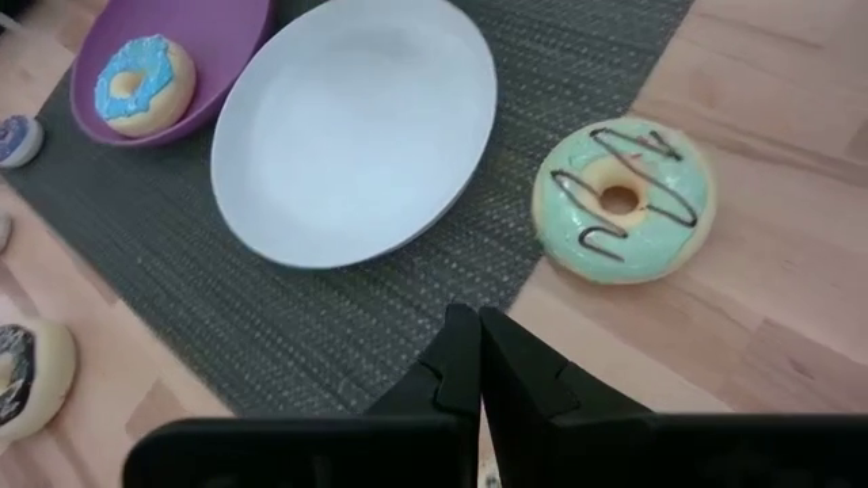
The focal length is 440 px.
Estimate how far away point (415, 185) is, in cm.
26.9
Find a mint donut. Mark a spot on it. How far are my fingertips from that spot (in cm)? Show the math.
Where the fingertips would meet: at (478, 326), depth: about 10.9 cm
Mint donut: at (625, 246), depth: about 19.8 cm
Forward = object depth - fingertip depth = 19.8 - 10.9 = 8.9 cm
Right of the fingertips: about 7.5 cm
Down from the fingertips: about -2.1 cm
Total distance = sqrt(forward^2 + right^2 + down^2) = sqrt(8.9^2 + 7.5^2 + (-2.1)^2) = 11.8 cm
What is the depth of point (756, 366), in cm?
19.4
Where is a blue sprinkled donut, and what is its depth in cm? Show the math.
Pixel: (145, 80)
Edges: (113, 128), (178, 46)
Apparent span = sqrt((178 - 113)^2 + (128 - 46)^2) = 105 px
Actual span: about 8.0 cm
Distance from the camera = focal length * actual span / apparent span = 440 * 8.0 / 105 = 33.5 cm
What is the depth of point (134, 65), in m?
0.341
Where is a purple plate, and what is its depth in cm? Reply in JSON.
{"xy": [219, 27], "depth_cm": 36.7}
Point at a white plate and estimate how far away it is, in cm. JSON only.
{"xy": [357, 115], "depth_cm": 29.7}
